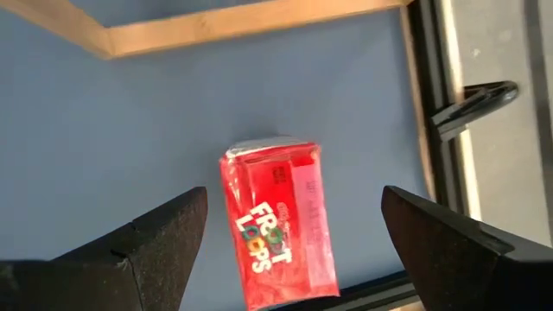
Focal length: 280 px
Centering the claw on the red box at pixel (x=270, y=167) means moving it 12 millimetres to the left and 9 millimetres up.
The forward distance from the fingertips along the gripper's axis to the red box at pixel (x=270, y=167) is 15 millimetres.
